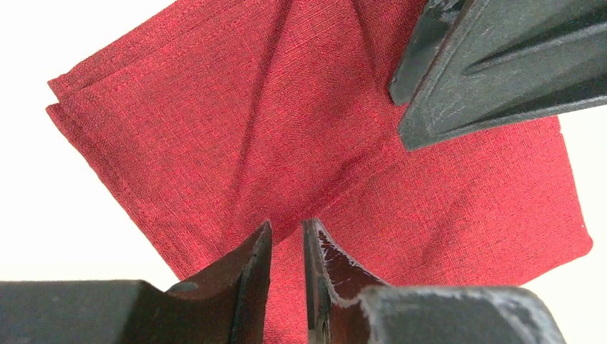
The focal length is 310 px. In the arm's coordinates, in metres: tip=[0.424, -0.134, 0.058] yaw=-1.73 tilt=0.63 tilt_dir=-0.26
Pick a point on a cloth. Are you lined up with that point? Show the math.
Cloth: at (226, 116)
Where the gripper would land if lowered vertically: (290, 203)
Offset right in the image ~ -0.036 m
Offset up in the image ~ 0.051 m
Image right, in the arm's axes = (cos(yaw), sin(yaw)) = (cos(-1.73), sin(-1.73)) = (-0.159, -0.987)
Image up, in the arm's axes = (-sin(yaw), cos(yaw)) = (0.987, -0.159)
Move = offset right * image right + offset up * image up = -0.036 * (-0.159, -0.987) + 0.051 * (0.987, -0.159) = (0.056, 0.027) m
Goal = tip + move = (0.424, -0.134) + (0.056, 0.027) = (0.480, -0.107) m
Length of the move = sqrt(0.056**2 + 0.027**2) = 0.062 m
Lined up (within 0.02 m)? 0.062 >= 0.02, so no
